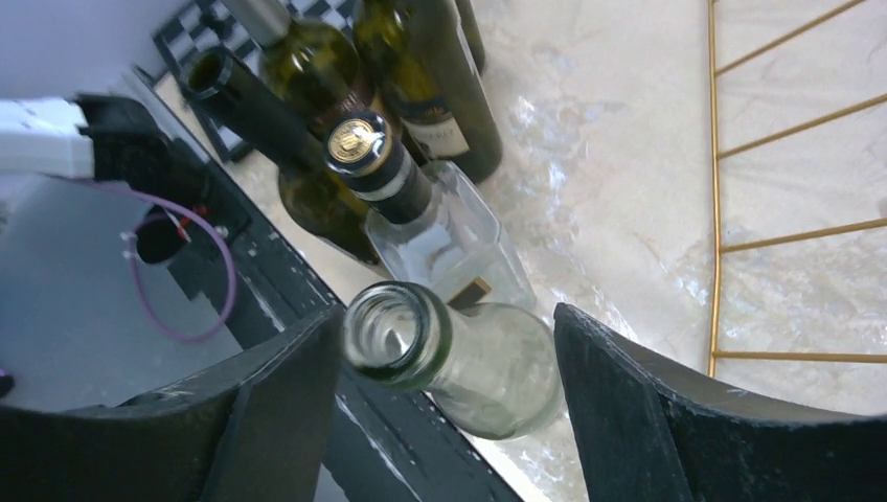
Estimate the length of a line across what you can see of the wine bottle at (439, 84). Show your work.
True size ≈ 7.2 cm
Edges: (388, 102), (477, 71)
Apparent size = sqrt((477 - 388)^2 + (102 - 71)^2) = 94 px
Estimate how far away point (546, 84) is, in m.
0.48
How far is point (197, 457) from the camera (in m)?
0.07
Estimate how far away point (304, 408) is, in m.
0.11
